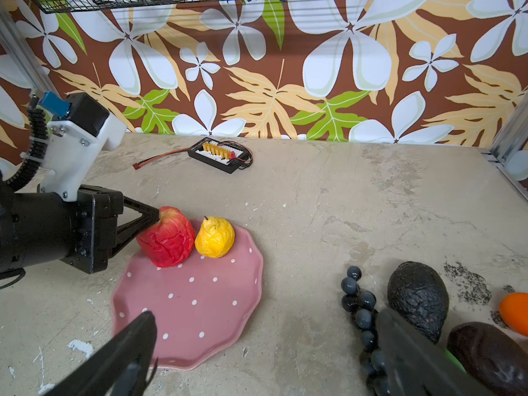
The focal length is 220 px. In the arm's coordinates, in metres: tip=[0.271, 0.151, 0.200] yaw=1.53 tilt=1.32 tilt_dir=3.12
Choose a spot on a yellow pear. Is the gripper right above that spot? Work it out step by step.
Yellow pear: pixel (215, 236)
Spot straight below the gripper: below the picture
Offset right in the picture ≈ -0.080 m
Offset up in the picture ≈ 0.159 m
Picture right, in the arm's axes = (cos(yaw), sin(yaw)) = (cos(1.53), sin(1.53)) = (0.041, 0.999)
Picture up, in the arm's axes = (-sin(yaw), cos(yaw)) = (-0.999, 0.041)
Move = offset right * picture right + offset up * picture up = -0.080 * (0.041, 0.999) + 0.159 * (-0.999, 0.041) = (-0.162, -0.073) m
New position = tip + move = (0.271, 0.151) + (-0.162, -0.073) = (0.109, 0.078) m
Length of the move = sqrt((-0.162)^2 + (-0.073)^2) = 0.178 m
Lined up (within 0.02 m)? 0.178 >= 0.02, so no
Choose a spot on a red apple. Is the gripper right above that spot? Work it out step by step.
Red apple: pixel (169, 240)
Spot straight below the gripper: below the picture
Offset right in the picture ≈ -0.134 m
Offset up in the picture ≈ 0.143 m
Picture right, in the arm's axes = (cos(yaw), sin(yaw)) = (cos(1.53), sin(1.53)) = (0.041, 0.999)
Picture up, in the arm's axes = (-sin(yaw), cos(yaw)) = (-0.999, 0.041)
Move = offset right * picture right + offset up * picture up = -0.134 * (0.041, 0.999) + 0.143 * (-0.999, 0.041) = (-0.148, -0.128) m
New position = tip + move = (0.271, 0.151) + (-0.148, -0.128) = (0.123, 0.023) m
Length of the move = sqrt((-0.148)^2 + (-0.128)^2) = 0.196 m
Lined up (within 0.02 m)? 0.196 >= 0.02, so no
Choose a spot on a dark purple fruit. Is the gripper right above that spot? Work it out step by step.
Dark purple fruit: pixel (494, 357)
Spot straight below the gripper: below the picture
Offset right in the picture ≈ 0.190 m
Offset up in the picture ≈ 0.025 m
Picture right, in the arm's axes = (cos(yaw), sin(yaw)) = (cos(1.53), sin(1.53)) = (0.041, 0.999)
Picture up, in the arm's axes = (-sin(yaw), cos(yaw)) = (-0.999, 0.041)
Move = offset right * picture right + offset up * picture up = 0.190 * (0.041, 0.999) + 0.025 * (-0.999, 0.041) = (-0.017, 0.191) m
New position = tip + move = (0.271, 0.151) + (-0.017, 0.191) = (0.254, 0.342) m
Length of the move = sqrt((-0.017)^2 + 0.191^2) = 0.192 m
Lined up (within 0.02 m)? 0.192 >= 0.02, so no
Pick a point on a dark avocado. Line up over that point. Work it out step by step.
Dark avocado: pixel (418, 297)
Spot straight below the gripper: below the picture
Offset right in the picture ≈ 0.153 m
Offset up in the picture ≈ 0.077 m
Picture right, in the arm's axes = (cos(yaw), sin(yaw)) = (cos(1.53), sin(1.53)) = (0.041, 0.999)
Picture up, in the arm's axes = (-sin(yaw), cos(yaw)) = (-0.999, 0.041)
Move = offset right * picture right + offset up * picture up = 0.153 * (0.041, 0.999) + 0.077 * (-0.999, 0.041) = (-0.071, 0.156) m
New position = tip + move = (0.271, 0.151) + (-0.071, 0.156) = (0.200, 0.307) m
Length of the move = sqrt((-0.071)^2 + 0.156^2) = 0.171 m
Lined up to begin with (within 0.02 m)? 0.171 >= 0.02, so no
